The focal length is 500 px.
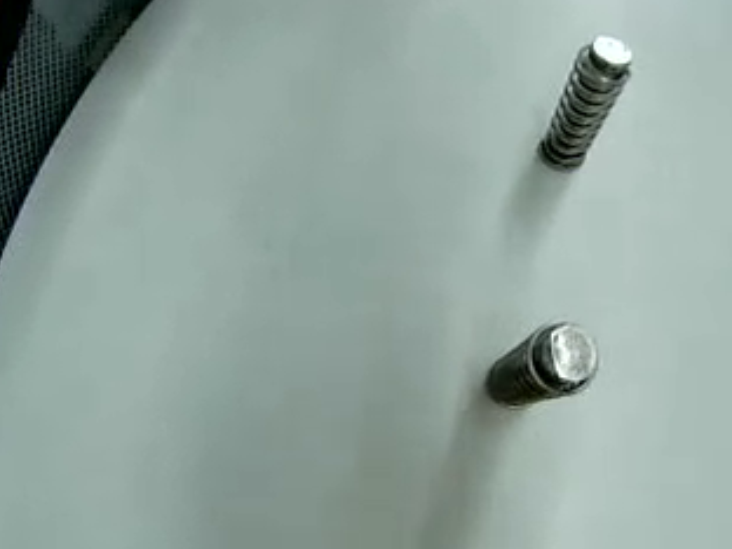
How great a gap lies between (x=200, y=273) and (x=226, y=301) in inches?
0.60

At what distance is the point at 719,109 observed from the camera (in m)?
0.173

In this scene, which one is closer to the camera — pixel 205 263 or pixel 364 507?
pixel 364 507

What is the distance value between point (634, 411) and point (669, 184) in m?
0.089

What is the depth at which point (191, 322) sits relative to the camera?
0.527ft

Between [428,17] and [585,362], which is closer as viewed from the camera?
[585,362]

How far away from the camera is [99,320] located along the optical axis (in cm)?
16.6

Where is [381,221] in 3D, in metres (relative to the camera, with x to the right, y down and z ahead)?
(0.005, -0.018, 0.165)

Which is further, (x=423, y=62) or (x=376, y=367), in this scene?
(x=423, y=62)

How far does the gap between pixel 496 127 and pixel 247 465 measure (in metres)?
0.144

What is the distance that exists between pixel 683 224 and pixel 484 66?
9.8cm

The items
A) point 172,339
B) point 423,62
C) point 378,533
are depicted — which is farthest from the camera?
point 423,62

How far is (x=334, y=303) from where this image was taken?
0.157m

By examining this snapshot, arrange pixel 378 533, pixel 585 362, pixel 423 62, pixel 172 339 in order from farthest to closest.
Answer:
1. pixel 423 62
2. pixel 172 339
3. pixel 378 533
4. pixel 585 362

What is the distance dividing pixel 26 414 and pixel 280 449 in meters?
0.111

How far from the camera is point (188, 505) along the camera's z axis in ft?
0.463

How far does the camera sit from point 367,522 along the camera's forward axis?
0.441ft

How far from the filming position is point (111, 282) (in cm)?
17.0

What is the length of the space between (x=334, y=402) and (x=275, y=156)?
92 millimetres

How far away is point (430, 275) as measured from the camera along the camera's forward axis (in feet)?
0.516

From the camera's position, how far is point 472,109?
0.583ft

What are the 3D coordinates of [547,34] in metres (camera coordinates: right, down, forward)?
(0.072, -0.110, 0.190)

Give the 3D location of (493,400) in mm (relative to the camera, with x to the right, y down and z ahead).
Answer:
(39, 37, 142)
